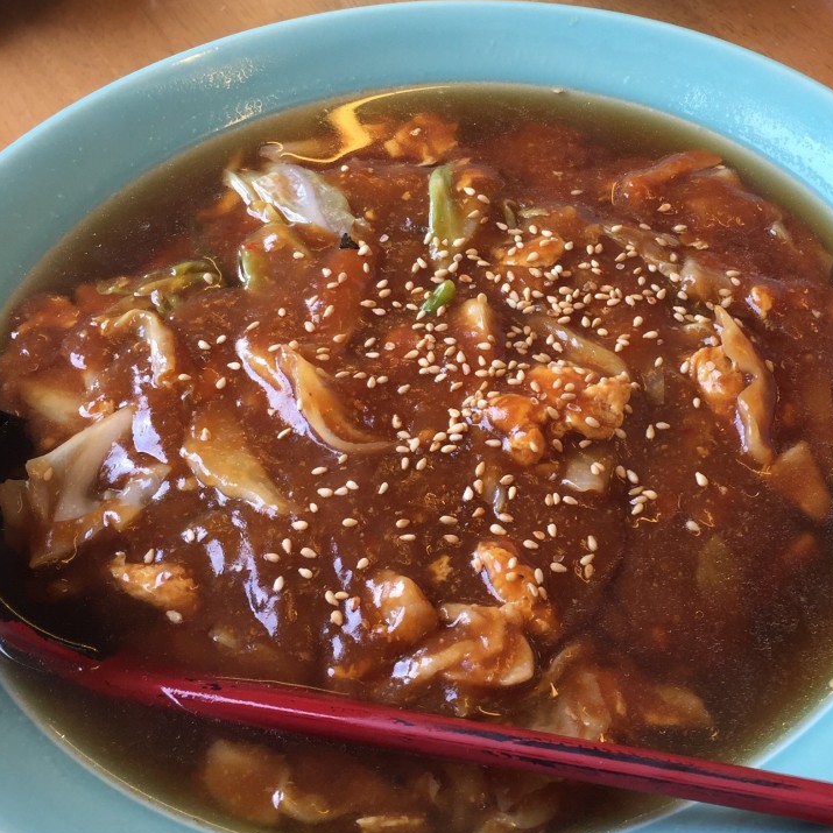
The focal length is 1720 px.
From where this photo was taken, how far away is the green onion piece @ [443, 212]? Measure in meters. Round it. Roughly 0.39 m
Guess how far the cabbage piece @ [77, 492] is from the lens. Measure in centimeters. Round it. Roughly 34 cm
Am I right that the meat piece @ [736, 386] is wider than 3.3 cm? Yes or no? No
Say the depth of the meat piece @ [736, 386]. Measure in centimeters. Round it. Roughly 36 cm
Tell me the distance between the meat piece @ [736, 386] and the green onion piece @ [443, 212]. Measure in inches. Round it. Roughly 3 in
